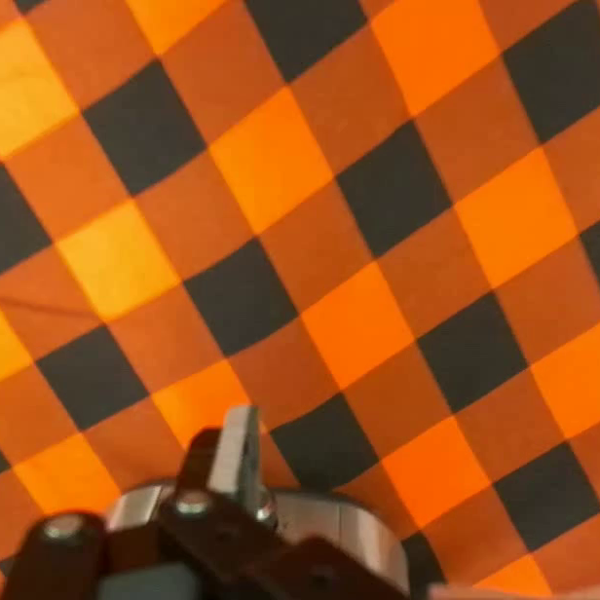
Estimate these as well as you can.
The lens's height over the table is 31.0 cm.
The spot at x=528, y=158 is 0.0 cm above the table.
